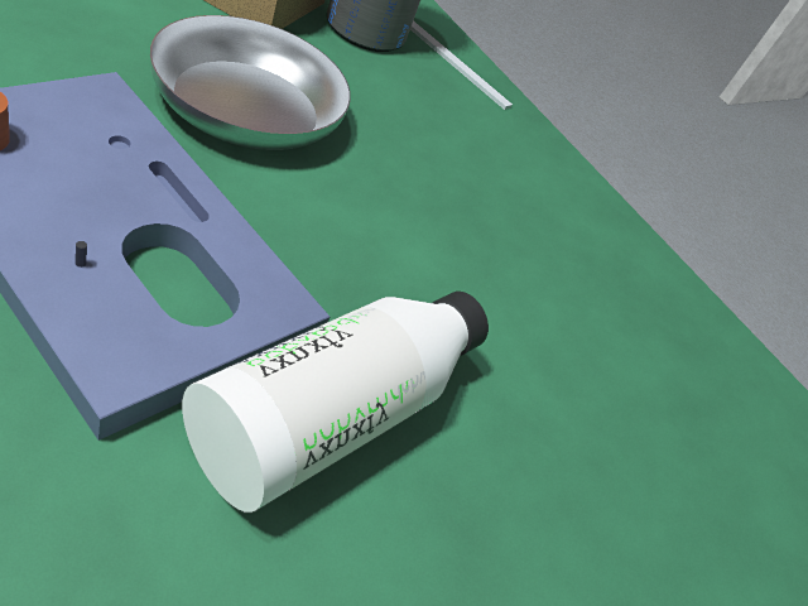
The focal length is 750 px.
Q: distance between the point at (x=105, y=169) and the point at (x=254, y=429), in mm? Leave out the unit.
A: 186
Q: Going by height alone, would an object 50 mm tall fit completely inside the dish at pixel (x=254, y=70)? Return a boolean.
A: False
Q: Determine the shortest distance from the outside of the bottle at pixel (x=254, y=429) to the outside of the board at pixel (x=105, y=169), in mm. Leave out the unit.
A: 14
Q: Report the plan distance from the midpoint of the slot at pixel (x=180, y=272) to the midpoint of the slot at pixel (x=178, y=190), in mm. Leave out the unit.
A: 57
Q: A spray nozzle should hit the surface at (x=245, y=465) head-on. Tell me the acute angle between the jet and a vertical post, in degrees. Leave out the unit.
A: 90
